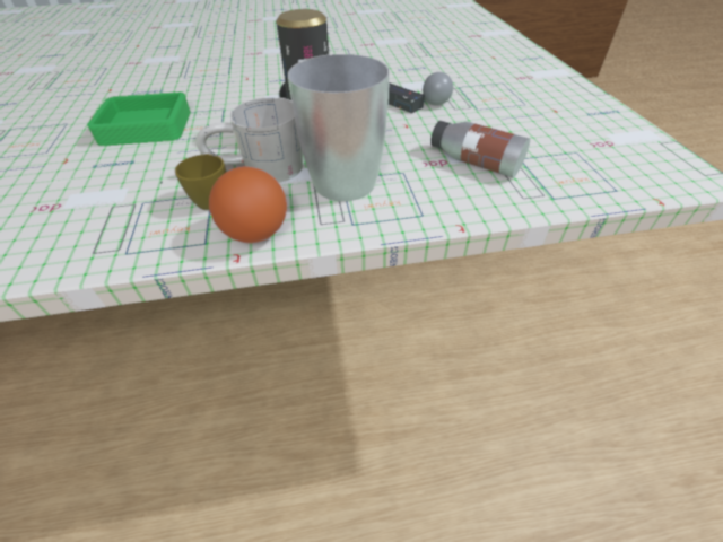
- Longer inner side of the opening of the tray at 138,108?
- 9.1 centimetres
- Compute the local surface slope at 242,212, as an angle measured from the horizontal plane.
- 64°
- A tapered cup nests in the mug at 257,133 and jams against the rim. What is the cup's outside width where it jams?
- 6.8 centimetres
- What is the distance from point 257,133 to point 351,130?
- 10.6 centimetres
